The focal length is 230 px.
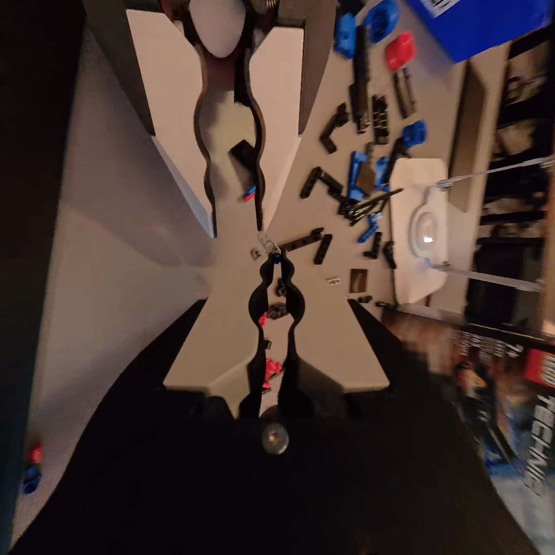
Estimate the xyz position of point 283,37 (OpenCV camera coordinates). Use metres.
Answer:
(0.003, -0.103, 0.100)

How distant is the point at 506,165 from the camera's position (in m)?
1.670

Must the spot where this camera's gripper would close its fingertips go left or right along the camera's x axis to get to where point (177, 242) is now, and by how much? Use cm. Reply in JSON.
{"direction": "left", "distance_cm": 8.1}

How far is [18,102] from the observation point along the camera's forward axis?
12.2cm

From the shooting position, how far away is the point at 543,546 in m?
0.201

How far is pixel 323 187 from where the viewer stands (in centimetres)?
26.5

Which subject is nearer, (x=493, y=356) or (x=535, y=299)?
(x=493, y=356)

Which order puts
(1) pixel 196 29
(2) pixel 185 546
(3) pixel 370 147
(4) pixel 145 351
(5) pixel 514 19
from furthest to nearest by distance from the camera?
(5) pixel 514 19 → (3) pixel 370 147 → (1) pixel 196 29 → (4) pixel 145 351 → (2) pixel 185 546

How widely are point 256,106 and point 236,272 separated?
133mm

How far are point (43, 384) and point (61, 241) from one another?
93 mm

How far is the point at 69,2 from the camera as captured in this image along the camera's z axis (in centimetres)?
13.4

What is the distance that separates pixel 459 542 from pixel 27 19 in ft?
0.828

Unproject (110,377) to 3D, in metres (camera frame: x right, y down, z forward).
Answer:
(-0.122, 0.073, 0.171)

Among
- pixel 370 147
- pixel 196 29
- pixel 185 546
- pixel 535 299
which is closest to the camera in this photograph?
pixel 185 546

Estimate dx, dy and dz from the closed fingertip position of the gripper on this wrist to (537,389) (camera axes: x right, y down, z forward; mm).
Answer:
(233, 116, 57)

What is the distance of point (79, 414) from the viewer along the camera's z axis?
163 millimetres

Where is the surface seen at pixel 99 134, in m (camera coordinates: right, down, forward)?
(-0.119, -0.095, 0.155)

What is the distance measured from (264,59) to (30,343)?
201 mm

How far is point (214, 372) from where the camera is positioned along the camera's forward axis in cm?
6.7

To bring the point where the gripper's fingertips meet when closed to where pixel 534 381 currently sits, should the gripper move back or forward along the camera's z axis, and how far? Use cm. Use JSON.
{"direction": "forward", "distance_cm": 5.9}

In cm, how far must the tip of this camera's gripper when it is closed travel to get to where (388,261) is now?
24.8

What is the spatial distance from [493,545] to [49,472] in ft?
0.783

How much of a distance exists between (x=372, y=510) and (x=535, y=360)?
280 mm

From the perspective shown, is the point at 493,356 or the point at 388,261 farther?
the point at 388,261

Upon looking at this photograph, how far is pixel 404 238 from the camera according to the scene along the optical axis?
0.359 meters

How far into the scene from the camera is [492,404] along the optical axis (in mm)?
235

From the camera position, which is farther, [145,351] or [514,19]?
[514,19]
